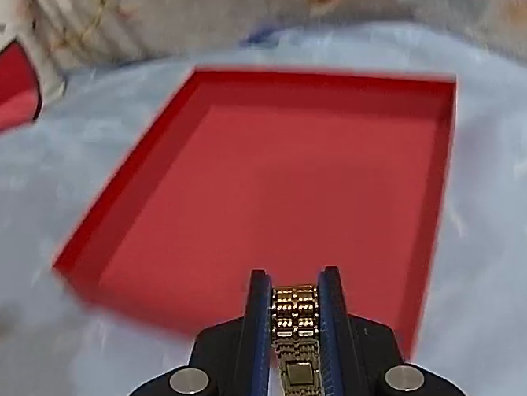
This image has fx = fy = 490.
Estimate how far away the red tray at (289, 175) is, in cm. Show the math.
Physical size ≈ 25.2 cm
Edge pixels: (104, 188), (437, 218)
Size in pixels = √((437 - 104)² + (218 - 188)²) = 334 px
Distance = focal length × physical size / size in pixels = 490 × 25.2 / 334 = 37.0 cm
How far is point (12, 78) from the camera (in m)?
0.535
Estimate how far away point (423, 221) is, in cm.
33.9
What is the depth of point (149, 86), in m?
0.541
